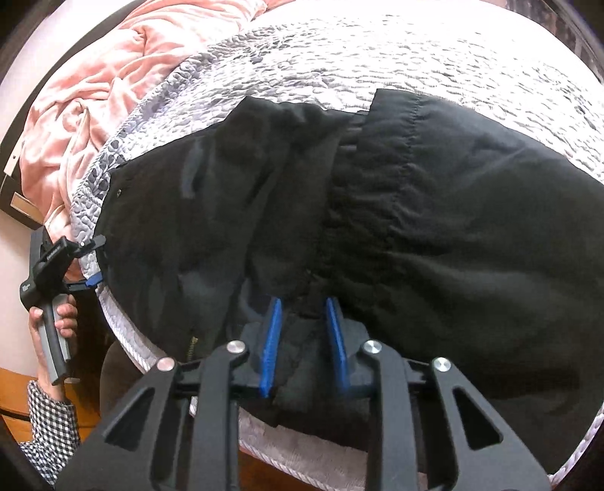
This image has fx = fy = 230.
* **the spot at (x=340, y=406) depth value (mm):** 107
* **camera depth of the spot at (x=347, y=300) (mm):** 127
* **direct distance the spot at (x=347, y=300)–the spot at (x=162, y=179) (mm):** 220
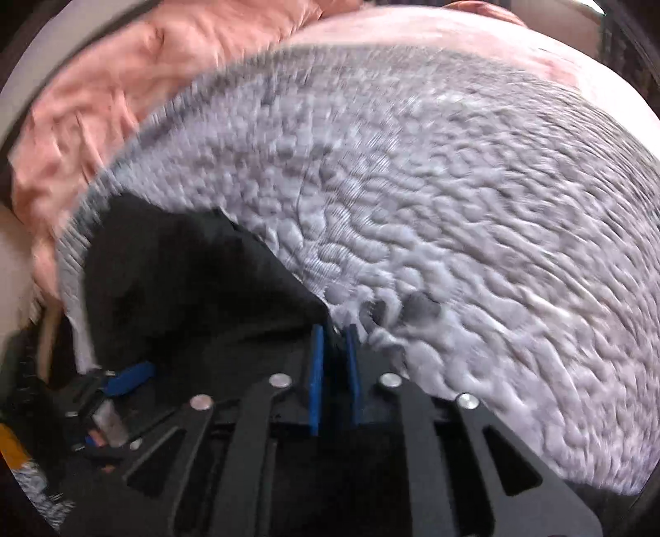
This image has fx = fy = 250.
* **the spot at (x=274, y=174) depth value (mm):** 228
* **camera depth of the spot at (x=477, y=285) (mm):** 140
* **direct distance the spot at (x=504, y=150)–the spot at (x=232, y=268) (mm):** 246
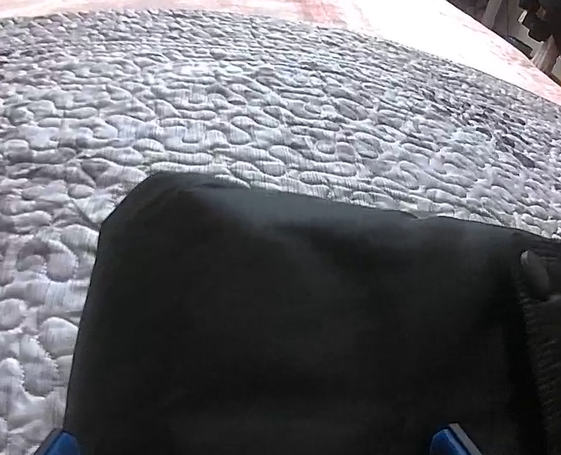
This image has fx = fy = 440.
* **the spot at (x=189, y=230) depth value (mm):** 139
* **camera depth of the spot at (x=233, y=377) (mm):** 111
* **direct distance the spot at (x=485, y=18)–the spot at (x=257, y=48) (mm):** 3331
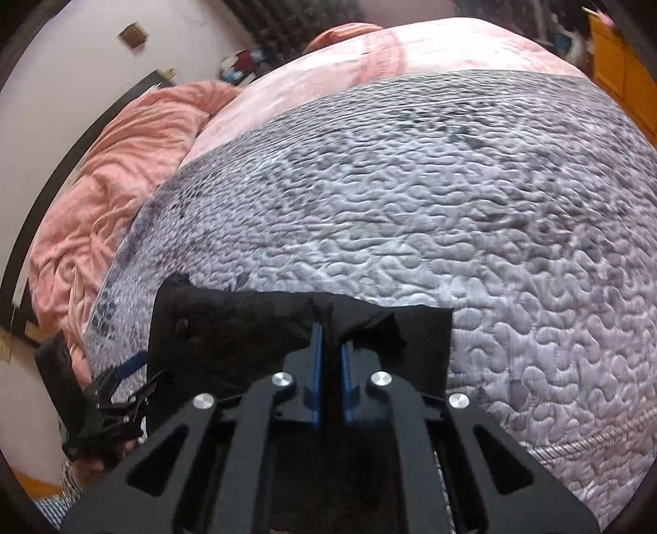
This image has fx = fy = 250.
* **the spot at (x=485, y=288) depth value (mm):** 190
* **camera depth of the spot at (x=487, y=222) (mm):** 212
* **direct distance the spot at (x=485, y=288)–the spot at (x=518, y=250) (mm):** 53
